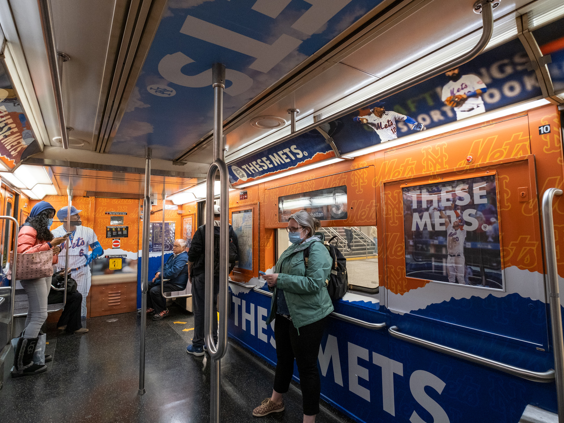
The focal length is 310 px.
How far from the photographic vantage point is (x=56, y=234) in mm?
5719

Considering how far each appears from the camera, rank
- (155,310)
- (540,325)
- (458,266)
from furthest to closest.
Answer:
(155,310)
(458,266)
(540,325)

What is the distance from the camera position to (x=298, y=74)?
78.8 inches

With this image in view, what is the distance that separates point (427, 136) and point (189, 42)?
1713 mm

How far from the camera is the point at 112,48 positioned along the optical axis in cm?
177

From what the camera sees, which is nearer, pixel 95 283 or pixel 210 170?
pixel 210 170

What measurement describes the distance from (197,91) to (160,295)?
16.1ft

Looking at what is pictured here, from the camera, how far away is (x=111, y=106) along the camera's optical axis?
2.52m

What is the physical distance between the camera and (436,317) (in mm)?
2129

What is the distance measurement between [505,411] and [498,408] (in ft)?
0.12

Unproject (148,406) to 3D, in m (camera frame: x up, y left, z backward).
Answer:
(-1.84, 1.25, -2.97)

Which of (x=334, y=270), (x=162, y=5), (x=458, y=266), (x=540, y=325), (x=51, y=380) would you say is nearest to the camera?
(x=162, y=5)

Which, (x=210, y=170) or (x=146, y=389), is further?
(x=146, y=389)

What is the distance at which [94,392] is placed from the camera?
3261mm

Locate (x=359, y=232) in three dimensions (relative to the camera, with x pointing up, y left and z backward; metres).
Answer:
(-1.04, -3.84, -15.18)

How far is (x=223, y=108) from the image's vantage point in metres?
2.55

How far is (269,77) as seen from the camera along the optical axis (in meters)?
2.03

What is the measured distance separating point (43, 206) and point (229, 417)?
3.44 metres

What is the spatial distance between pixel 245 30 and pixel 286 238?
2.95 metres

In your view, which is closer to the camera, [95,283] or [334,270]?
[334,270]

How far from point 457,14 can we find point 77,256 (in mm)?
6505

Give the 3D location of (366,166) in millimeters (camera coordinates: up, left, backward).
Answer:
(398, -754, -2734)

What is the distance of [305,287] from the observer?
2.45 metres
